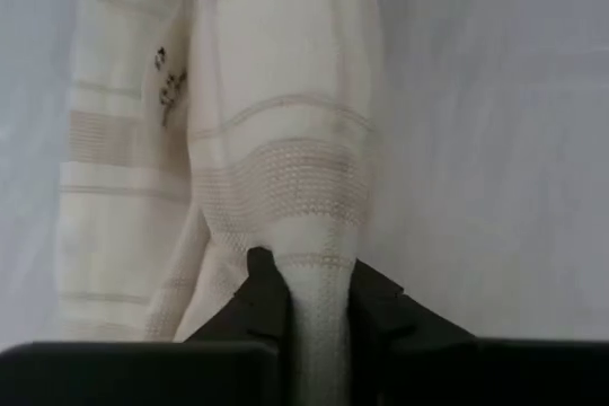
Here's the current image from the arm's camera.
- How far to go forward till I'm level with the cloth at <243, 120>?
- 0.7 inches
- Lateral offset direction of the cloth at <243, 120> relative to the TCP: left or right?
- left
